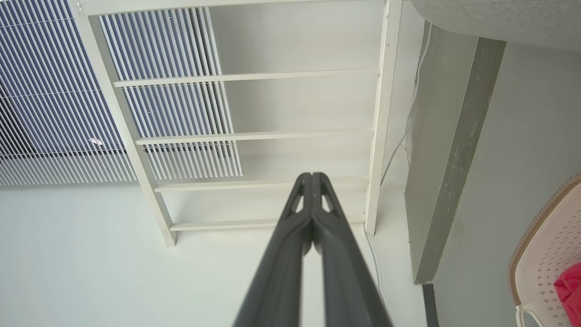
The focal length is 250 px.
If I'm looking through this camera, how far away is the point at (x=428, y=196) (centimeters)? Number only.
85
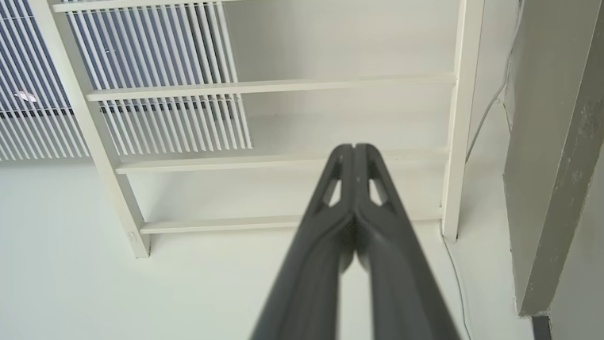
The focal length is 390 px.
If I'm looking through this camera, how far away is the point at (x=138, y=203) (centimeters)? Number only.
116
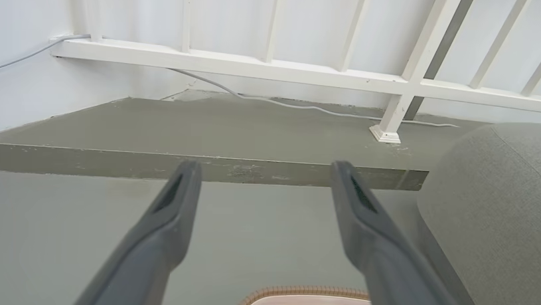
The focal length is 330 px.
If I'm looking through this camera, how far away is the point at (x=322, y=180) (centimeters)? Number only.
84
